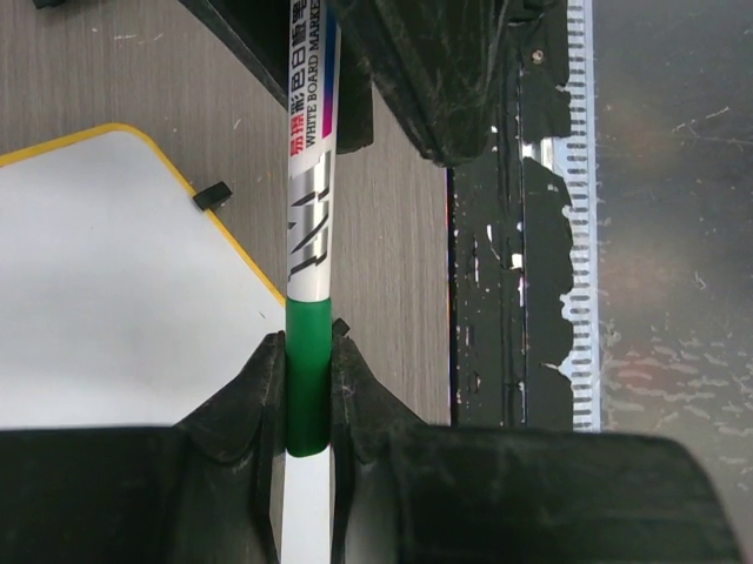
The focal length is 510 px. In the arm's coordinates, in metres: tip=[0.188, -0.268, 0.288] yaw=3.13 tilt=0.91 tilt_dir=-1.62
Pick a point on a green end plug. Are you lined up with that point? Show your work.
Green end plug: at (307, 316)
Where the gripper would land if lowered straight down: (304, 345)
Offset right in the picture: about 0.000 m
Offset up in the picture: about 0.010 m
Picture right, in the arm's axes = (cos(yaw), sin(yaw)) = (cos(3.13), sin(3.13)) = (-1.000, 0.012)
Picture up, in the arm's axes = (-sin(yaw), cos(yaw)) = (-0.012, -1.000)
Move = offset right * picture right + offset up * picture up = 0.000 * (-1.000, 0.012) + 0.010 * (-0.012, -1.000) = (0.000, -0.010) m
New position = tip + move = (0.188, -0.268) + (0.000, -0.010) = (0.188, -0.278) m
Length of the move = sqrt(0.000^2 + (-0.010)^2) = 0.010 m
Lined up (within 0.02 m)? 0.010 < 0.02, so yes
